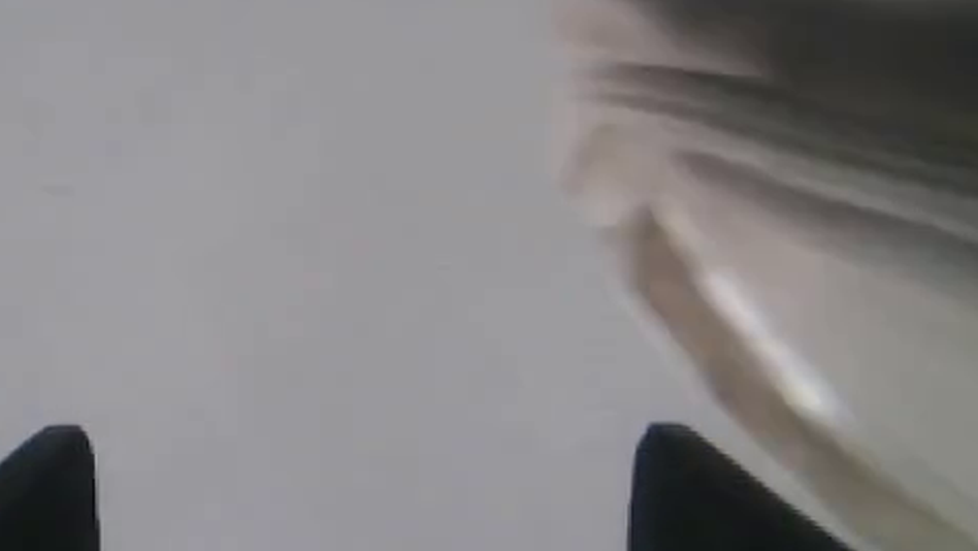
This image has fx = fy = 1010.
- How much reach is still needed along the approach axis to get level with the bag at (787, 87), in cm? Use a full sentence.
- Along the gripper's pointing direction, the bag at (787, 87) lies ahead of the fingertips by 17.8 cm.
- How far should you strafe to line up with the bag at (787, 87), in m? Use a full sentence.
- The side offset from the fingertips to the bag at (787, 87) works out to 0.119 m right.
